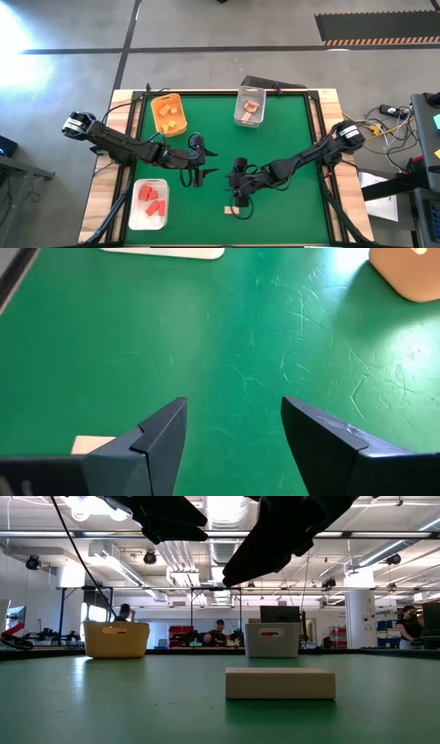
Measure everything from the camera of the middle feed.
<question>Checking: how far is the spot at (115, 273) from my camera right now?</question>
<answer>About 275 millimetres.</answer>
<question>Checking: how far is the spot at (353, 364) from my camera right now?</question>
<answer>About 245 millimetres.</answer>
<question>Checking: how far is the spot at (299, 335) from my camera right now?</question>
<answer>About 258 millimetres.</answer>
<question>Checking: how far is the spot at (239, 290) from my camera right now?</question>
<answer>About 282 millimetres.</answer>
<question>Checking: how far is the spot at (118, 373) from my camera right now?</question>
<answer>About 212 millimetres.</answer>
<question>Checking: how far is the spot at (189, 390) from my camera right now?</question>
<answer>About 211 millimetres.</answer>
